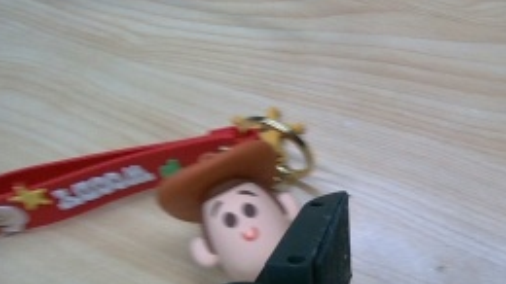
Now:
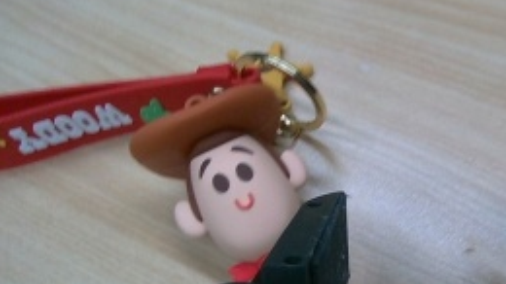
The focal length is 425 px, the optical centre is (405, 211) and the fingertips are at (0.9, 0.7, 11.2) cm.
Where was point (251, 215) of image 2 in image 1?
[256, 245]
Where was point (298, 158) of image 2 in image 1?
[293, 199]
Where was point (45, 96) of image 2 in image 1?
[80, 162]
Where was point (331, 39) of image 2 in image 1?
[318, 102]
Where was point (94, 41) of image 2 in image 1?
[119, 116]
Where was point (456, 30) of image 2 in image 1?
[424, 88]
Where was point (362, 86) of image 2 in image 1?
[346, 138]
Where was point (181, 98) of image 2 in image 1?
[195, 156]
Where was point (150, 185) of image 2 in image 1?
[169, 230]
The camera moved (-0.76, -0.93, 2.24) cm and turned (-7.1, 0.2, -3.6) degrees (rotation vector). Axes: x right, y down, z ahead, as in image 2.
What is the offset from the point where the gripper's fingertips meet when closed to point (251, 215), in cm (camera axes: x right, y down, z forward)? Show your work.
In image 1: (256, 245)
Lens distortion: small
Corrected for the turn = (256, 245) rotated by (7.1, -0.2, 3.6) degrees = (254, 183)
Shift in y = 183 - 215 = -32 px
Pixels from centre = 183 - 211 = -28 px
Depth = (focal length * move down - pixels from centre * move ahead) / shift = (425 * (-0.93) - (-28) * 2.24) / (-32) = (-395.25 - (-62.72)) / (-32) = -332.53 / (-32) = 10.4 cm
Right of the camera = (x - centre x) * depth / focal length = (251 - 405) * 10.4 / 425 = -3.8 cm
Down from the camera = (y - centre y) * depth / focal length = (215 - 211) * 10.4 / 425 = 0.1 cm
From the fingertips = (right, down, depth) - fingertips = (-3.8, 0.1, 10.4) - (0.9, 0.7, 11.2) = (-4.7, -0.6, -0.8) cm
Between the fingers? maybe
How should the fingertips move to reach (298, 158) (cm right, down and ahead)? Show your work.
In image 1: (293, 199)
Lens distortion: small
Corrected for the turn = (293, 199) rotated by (7.1, -0.2, 3.6) degrees = (293, 139)
Shift in y = 139 - 158 = -19 px
Pixels from centre = 139 - 211 = -72 px
Depth = (focal length * move down - pixels from centre * move ahead) / shift = (425 * (-0.93) - (-72) * 2.24) / (-19) = (-395.25 - (-161.28)) / (-19) = -233.97 / (-19) = 12.3 cm
Right of the camera = (x - centre x) * depth / focal length = (298 - 405) * 12.3 / 425 = -3.1 cm
Down from the camera = (y - centre y) * depth / focal length = (158 - 211) * 12.3 / 425 = -1.5 cm
From the fingertips = (right, down, depth) - fingertips = (-3.1, -1.5, 12.3) - (0.9, 0.7, 11.2) = (-4.0, -2.2, 1.1) cm
Between the fingers? no
